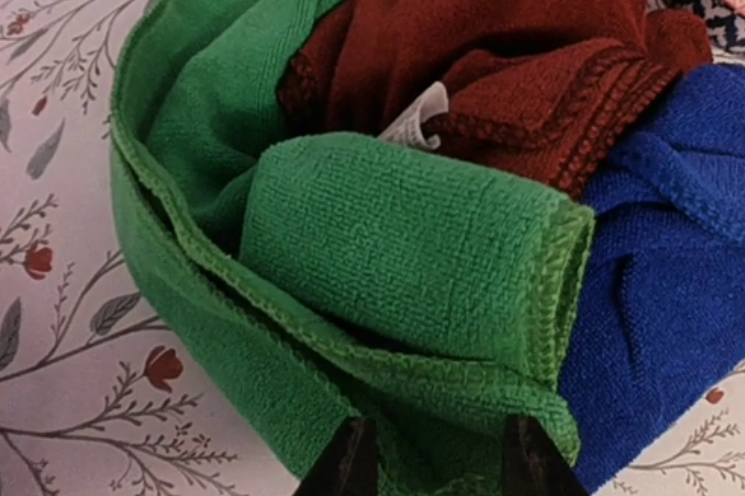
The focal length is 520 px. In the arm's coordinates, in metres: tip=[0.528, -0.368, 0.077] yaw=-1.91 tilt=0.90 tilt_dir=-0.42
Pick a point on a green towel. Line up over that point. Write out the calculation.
Green towel: at (344, 275)
Spot straight below the gripper: (441, 438)
Gap right in the image ~ -0.020 m
Gap up in the image ~ 0.031 m
Image right, in the arm's axes = (cos(yaw), sin(yaw)) = (cos(-1.91), sin(-1.91)) = (-0.333, -0.943)
Image up, in the arm's axes = (-sin(yaw), cos(yaw)) = (0.943, -0.333)
Move = gap right * image right + gap up * image up = -0.020 * (-0.333, -0.943) + 0.031 * (0.943, -0.333) = (0.036, 0.009) m
Goal = tip + move = (0.528, -0.368) + (0.036, 0.009) = (0.564, -0.359) m
Distance to move = sqrt(0.036**2 + 0.009**2) = 0.037 m
Already lined up (within 0.02 m)? 0.037 >= 0.02, so no
